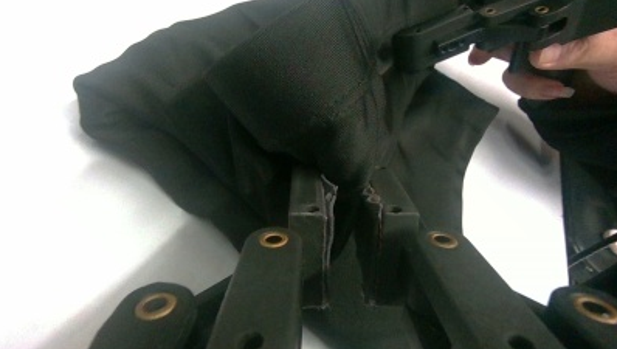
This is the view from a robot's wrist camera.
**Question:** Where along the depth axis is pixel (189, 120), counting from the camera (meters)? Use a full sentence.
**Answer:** Pixel (189, 120) lies at roughly 0.097 m from the camera.

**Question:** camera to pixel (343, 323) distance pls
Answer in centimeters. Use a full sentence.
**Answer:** The camera is separated from pixel (343, 323) by 10.8 cm.

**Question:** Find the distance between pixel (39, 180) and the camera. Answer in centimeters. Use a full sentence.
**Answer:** From where the picture was taken, pixel (39, 180) is about 10.2 cm away.

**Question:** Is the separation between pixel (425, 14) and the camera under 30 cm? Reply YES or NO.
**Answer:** YES

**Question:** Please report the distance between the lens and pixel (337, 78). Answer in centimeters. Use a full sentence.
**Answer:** From where the picture was taken, pixel (337, 78) is about 8.7 cm away.

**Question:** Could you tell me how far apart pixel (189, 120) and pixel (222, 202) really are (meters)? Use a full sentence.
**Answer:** In the real scene, pixel (189, 120) and pixel (222, 202) are separated by 0.026 m, point to point.

